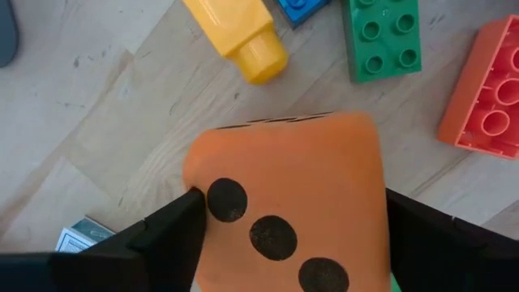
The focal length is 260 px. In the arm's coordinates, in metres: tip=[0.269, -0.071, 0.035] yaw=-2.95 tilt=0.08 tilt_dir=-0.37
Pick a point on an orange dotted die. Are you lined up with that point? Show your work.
Orange dotted die: at (285, 173)
Where the gripper would land: (285, 194)
Error right in the image ≈ 0.000 m
Error up in the image ≈ 0.018 m
Image right, in the arm's axes = (cos(yaw), sin(yaw)) = (cos(-2.95), sin(-2.95)) = (-0.982, -0.190)
Image up, in the arm's axes = (-sin(yaw), cos(yaw)) = (0.190, -0.982)
Move = error right × image right + error up × image up = 0.000 × (-0.982, -0.190) + 0.018 × (0.190, -0.982) = (0.003, -0.018) m
Target = tip + move = (0.269, -0.071) + (0.003, -0.018) = (0.272, -0.089) m
Length of the move = √(0.003² + (-0.018)²) = 0.018 m
Lined up (within 0.02 m)? 0.018 < 0.02, so yes
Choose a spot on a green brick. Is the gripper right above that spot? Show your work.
Green brick: at (381, 20)
Where the gripper would land: (285, 194)
Error right in the image ≈ 0.039 m
Error up in the image ≈ 0.069 m
Image right, in the arm's axes = (cos(yaw), sin(yaw)) = (cos(-2.95), sin(-2.95)) = (-0.982, -0.190)
Image up, in the arm's axes = (-sin(yaw), cos(yaw)) = (0.190, -0.982)
Move = error right × image right + error up × image up = 0.039 × (-0.982, -0.190) + 0.069 × (0.190, -0.982) = (-0.025, -0.075) m
Target = tip + move = (0.269, -0.071) + (-0.025, -0.075) = (0.244, -0.146) m
Length of the move = √((-0.025)² + (-0.075)²) = 0.079 m
Lined up (within 0.02 m)? 0.079 ≥ 0.02, so no
